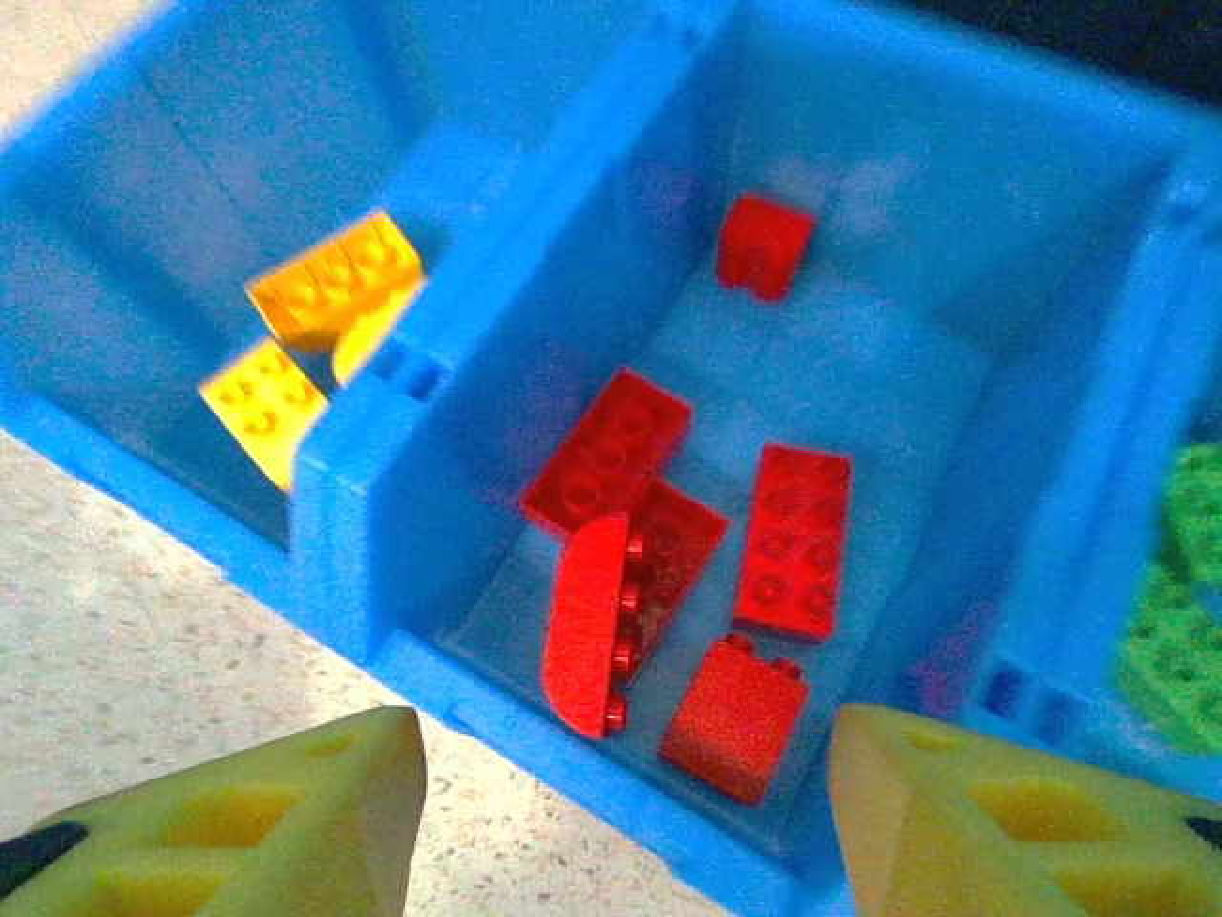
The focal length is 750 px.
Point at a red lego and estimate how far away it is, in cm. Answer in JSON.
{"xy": [728, 736], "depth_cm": 21.8}
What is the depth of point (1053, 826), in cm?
7.1
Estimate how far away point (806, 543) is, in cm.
25.1
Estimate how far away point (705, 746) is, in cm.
21.7
